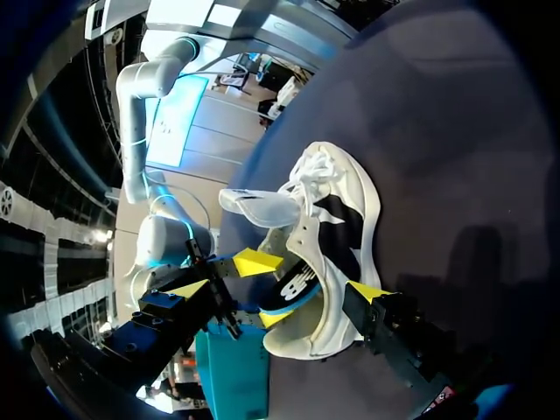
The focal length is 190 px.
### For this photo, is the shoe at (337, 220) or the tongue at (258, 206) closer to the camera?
The tongue

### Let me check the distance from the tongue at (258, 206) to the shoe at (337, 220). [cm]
Approximately 8.0 centimetres

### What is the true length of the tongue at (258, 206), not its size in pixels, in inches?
Approximately 3.0 inches

